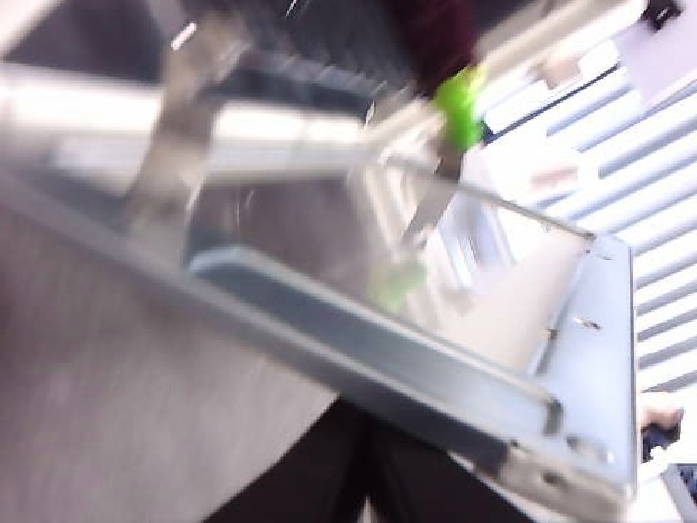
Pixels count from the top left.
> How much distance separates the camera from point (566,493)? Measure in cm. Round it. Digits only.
9
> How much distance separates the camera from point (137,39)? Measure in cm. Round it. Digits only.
26
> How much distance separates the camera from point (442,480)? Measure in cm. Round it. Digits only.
9
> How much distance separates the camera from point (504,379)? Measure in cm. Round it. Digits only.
11
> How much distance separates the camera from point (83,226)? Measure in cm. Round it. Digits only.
13
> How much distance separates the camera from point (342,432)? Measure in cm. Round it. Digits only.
11
